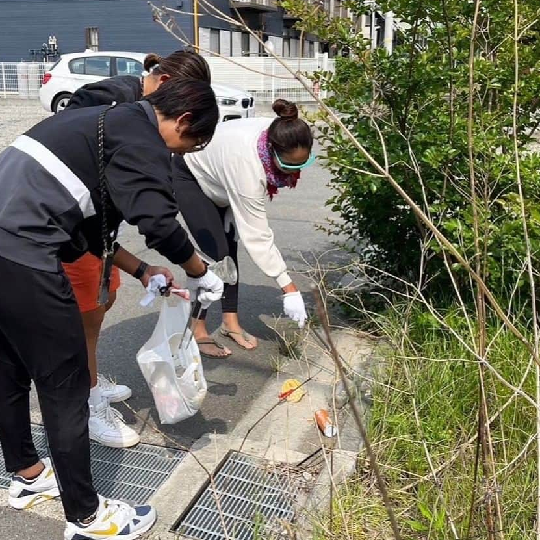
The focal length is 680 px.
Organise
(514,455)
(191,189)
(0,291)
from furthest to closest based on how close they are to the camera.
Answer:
1. (191,189)
2. (514,455)
3. (0,291)

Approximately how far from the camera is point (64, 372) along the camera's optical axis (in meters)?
2.24

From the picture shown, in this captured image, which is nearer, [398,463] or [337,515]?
[337,515]

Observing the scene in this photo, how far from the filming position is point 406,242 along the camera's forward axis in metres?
4.19

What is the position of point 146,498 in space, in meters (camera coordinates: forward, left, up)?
(2.73, 0.49, -0.91)

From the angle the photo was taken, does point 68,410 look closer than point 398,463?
Yes

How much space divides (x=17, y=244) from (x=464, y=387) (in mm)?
1953

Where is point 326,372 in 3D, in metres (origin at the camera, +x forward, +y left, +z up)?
(3.85, -0.32, -0.57)

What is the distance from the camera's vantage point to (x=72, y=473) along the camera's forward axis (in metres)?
2.31

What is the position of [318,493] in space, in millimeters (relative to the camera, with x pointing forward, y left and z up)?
(2616, -183, -843)

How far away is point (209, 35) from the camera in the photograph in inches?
919

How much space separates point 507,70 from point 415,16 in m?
0.58

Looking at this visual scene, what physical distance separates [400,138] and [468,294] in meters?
0.93

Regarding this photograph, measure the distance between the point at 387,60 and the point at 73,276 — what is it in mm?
2099

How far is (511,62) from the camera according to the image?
3.60m

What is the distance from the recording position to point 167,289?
2.73 metres

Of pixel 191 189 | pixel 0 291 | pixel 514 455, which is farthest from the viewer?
pixel 191 189

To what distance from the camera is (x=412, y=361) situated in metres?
3.32

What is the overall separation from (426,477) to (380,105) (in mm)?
2203

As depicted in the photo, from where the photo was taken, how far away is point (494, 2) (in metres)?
3.43

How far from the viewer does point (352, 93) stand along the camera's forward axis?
12.6ft

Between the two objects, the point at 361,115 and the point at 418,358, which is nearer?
the point at 418,358

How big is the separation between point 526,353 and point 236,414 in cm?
140
